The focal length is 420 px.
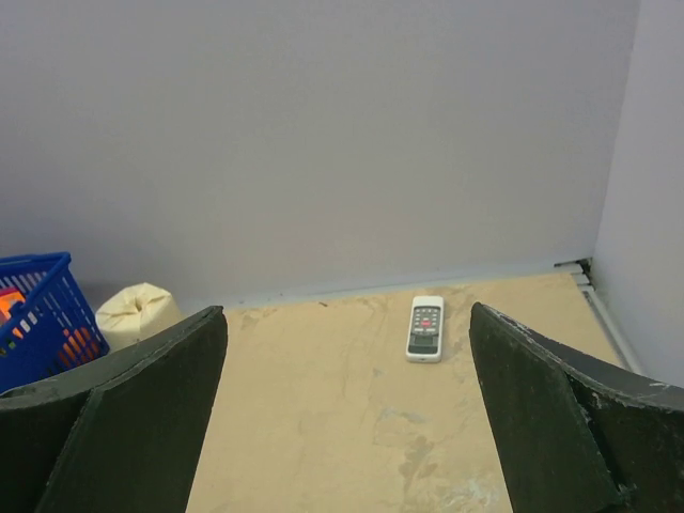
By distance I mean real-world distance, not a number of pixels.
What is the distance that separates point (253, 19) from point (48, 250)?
611mm

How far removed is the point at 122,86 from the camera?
2.005ft

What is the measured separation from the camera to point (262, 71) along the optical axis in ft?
1.929

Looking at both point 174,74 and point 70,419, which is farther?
point 174,74

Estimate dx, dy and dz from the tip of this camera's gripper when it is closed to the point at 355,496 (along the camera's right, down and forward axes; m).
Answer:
(0.007, 0.265, 0.356)

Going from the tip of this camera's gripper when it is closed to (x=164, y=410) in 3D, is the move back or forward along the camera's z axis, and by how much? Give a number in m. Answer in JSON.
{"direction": "back", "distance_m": 0.050}

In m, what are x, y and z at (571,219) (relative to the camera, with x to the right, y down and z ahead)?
(0.371, -0.073, 0.702)

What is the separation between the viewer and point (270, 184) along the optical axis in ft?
2.283

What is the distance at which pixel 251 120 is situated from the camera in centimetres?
63.2

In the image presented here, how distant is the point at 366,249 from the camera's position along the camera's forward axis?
766mm

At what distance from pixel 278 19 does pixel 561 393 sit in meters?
0.595

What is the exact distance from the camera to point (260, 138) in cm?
64.9

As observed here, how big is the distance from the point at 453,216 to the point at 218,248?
0.430 metres

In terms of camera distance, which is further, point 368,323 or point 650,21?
point 368,323

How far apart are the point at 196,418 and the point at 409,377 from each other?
1.752 feet

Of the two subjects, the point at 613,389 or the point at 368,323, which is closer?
the point at 613,389

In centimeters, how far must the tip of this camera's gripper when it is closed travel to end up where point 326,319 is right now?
61.0

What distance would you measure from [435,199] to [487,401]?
1.943 ft

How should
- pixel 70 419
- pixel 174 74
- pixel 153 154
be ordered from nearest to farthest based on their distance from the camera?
pixel 70 419 < pixel 174 74 < pixel 153 154

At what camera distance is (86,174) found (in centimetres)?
70.6

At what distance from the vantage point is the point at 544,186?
669 mm

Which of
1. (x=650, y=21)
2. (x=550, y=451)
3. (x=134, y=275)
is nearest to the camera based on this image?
(x=550, y=451)

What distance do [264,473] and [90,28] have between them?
0.646 m

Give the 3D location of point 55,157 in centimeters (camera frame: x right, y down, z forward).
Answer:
(-49.0, -17.5, 68.9)

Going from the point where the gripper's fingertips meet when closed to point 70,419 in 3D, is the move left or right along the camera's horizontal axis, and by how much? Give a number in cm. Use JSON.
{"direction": "left", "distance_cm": 4.4}

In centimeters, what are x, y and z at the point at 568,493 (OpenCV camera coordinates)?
(4.3, 4.5, 8.2)

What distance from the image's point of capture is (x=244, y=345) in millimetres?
741
